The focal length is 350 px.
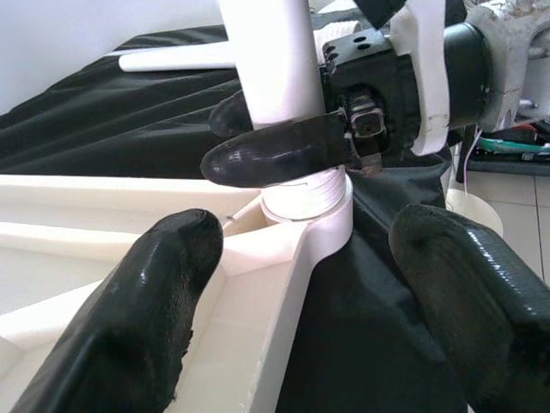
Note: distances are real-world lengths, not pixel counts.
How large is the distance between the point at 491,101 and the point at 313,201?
0.09 meters

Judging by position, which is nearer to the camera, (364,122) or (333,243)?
(364,122)

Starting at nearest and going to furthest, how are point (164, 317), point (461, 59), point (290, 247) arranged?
1. point (164, 317)
2. point (461, 59)
3. point (290, 247)

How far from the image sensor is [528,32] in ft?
0.43

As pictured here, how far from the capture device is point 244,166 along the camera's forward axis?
0.482ft

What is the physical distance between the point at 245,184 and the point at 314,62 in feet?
0.20

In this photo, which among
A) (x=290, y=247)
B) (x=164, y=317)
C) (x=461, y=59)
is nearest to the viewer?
(x=164, y=317)

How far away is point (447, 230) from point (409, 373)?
0.12m

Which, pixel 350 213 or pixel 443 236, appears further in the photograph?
pixel 350 213

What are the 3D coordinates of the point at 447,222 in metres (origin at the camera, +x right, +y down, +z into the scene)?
(0.037, 0.003, 0.076)

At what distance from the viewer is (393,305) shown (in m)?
0.19

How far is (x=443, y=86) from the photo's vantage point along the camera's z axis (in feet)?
0.45

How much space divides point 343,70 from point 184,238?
0.10 m

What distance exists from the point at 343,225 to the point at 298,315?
0.06 meters

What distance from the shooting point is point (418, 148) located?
15.5 cm

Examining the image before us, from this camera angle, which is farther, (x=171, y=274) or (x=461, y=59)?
(x=461, y=59)

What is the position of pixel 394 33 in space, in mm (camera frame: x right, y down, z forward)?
(47, -70, 140)

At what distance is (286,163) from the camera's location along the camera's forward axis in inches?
5.67

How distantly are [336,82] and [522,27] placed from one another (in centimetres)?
7.1

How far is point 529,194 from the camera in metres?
0.93

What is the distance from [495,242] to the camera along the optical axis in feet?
0.22

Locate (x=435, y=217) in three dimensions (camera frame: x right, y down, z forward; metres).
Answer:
(0.037, 0.003, 0.080)

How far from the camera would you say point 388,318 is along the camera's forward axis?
0.19 metres
